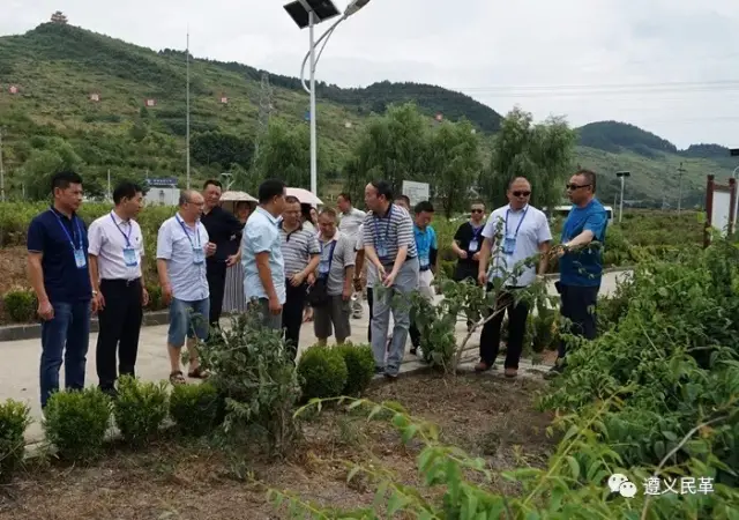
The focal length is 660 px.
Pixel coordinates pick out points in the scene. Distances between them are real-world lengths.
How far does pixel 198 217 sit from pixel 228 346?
1824mm

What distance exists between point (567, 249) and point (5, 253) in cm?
859

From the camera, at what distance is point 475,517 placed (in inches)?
54.1

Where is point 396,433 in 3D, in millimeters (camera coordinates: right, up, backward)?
(173, -1107, -4223)

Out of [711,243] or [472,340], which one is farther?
[472,340]

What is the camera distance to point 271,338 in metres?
3.72

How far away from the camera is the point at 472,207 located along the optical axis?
7.45 m

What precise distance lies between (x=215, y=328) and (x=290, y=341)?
1.55ft

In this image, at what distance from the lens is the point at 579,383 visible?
3484 mm

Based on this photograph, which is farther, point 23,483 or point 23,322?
point 23,322

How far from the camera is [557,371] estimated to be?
524 centimetres

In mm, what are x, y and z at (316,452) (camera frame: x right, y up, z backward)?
(-305, -1115, -3842)

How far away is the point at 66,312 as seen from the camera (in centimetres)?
425

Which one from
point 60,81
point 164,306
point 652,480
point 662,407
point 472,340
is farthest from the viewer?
point 60,81

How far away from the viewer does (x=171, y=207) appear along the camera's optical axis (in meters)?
15.0

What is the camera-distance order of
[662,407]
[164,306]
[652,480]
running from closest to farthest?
1. [652,480]
2. [662,407]
3. [164,306]

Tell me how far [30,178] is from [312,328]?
34.1 metres

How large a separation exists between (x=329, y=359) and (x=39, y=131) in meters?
55.2

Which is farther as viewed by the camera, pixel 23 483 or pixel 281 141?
pixel 281 141

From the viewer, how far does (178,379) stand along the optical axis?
17.5ft

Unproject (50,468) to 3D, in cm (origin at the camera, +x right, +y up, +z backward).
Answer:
(-170, -111, -353)

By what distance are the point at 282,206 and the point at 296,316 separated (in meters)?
1.03

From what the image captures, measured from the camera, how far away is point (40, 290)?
159 inches
